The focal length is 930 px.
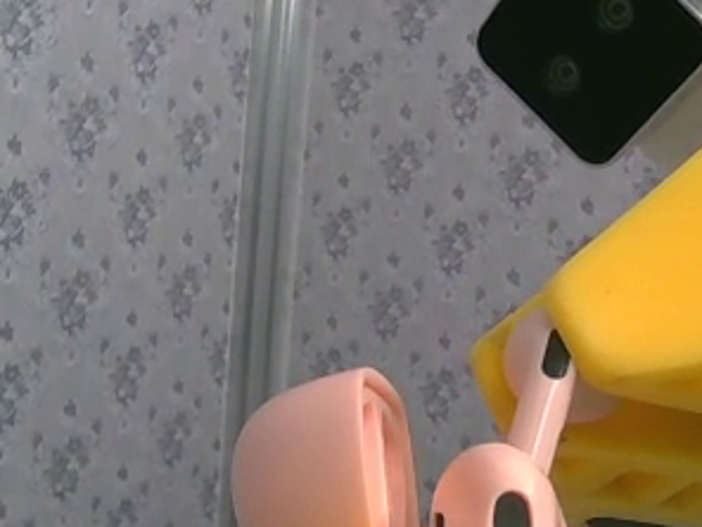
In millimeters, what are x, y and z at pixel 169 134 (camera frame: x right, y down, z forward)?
(-147, -106, 806)

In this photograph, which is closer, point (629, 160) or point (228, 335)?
point (629, 160)

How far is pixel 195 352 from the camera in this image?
858mm

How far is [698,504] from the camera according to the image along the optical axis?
0.453ft

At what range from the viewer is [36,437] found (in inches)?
28.47

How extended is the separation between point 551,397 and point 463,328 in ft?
2.298

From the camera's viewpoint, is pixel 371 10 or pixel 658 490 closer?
pixel 658 490

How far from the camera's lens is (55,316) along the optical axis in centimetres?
72.7

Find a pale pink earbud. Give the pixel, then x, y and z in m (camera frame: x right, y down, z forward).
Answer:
[541, 409], at (0.022, 0.017, 0.104)

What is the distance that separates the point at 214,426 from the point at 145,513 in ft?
0.339

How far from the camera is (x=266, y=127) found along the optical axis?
878 mm

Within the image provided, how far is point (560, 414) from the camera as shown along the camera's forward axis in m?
0.106

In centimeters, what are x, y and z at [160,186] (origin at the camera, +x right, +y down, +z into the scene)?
(-15.4, -6.2, 80.1)

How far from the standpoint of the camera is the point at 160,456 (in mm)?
834

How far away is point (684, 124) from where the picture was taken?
197 millimetres

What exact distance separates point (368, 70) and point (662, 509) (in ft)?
2.426

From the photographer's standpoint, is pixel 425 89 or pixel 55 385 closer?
pixel 55 385

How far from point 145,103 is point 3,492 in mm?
315
